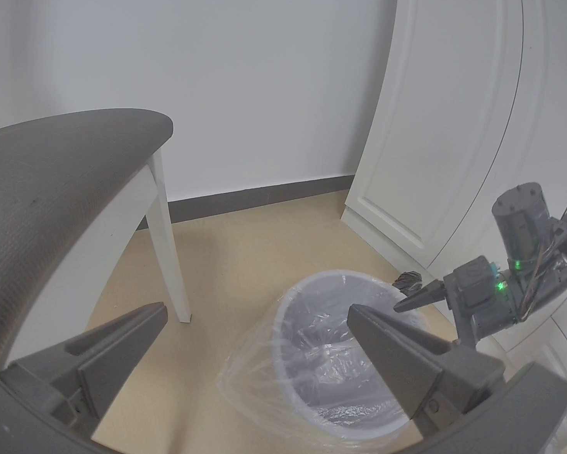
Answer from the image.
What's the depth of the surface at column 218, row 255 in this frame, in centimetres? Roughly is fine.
60 centimetres.
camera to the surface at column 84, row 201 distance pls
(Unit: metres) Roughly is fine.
0.06 metres.
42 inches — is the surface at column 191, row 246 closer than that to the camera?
Yes.
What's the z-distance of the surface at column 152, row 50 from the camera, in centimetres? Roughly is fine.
31 centimetres.
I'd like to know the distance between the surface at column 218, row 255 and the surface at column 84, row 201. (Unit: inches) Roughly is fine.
22 inches.
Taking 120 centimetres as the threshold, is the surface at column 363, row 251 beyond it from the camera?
No.
